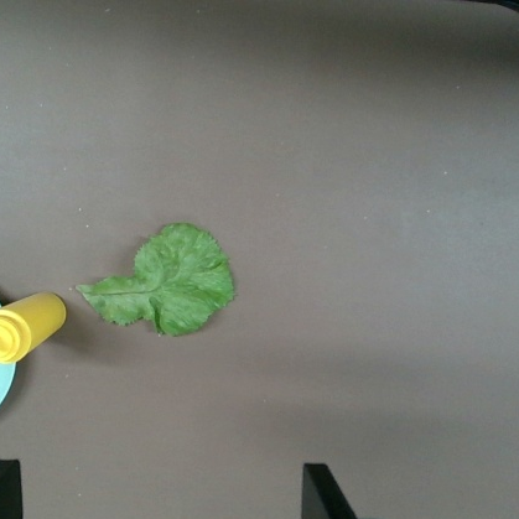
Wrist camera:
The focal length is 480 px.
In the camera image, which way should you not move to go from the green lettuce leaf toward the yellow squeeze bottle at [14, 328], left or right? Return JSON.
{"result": "right"}

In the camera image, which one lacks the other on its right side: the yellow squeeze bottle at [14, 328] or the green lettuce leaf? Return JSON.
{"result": "the green lettuce leaf"}

